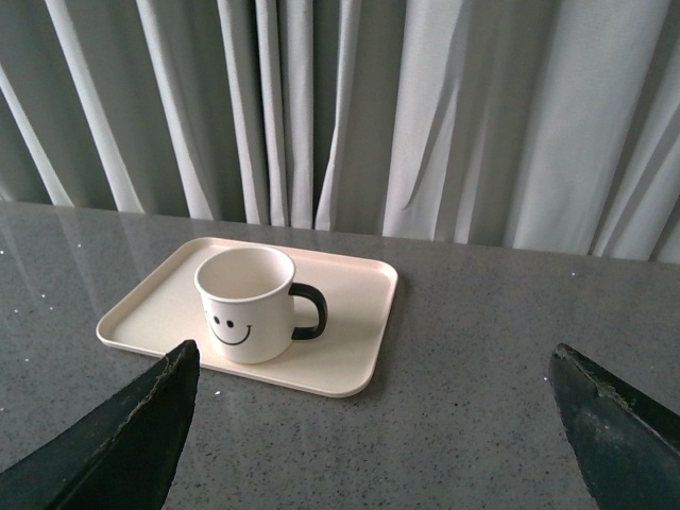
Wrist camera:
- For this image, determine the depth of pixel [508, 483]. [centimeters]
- around 31.9 centimeters
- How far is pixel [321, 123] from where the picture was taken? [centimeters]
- around 57.5 centimeters
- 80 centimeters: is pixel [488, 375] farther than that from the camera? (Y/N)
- N
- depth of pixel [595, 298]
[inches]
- around 20.2 inches
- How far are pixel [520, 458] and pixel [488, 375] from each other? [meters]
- around 0.087 meters
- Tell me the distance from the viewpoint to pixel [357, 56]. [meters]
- around 0.513 meters
